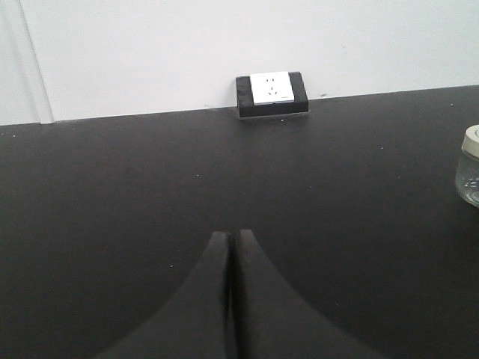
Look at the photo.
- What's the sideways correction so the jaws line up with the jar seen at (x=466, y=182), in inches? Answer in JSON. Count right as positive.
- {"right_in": 10.5}
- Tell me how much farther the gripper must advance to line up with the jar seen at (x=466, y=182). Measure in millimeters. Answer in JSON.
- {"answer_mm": 272}
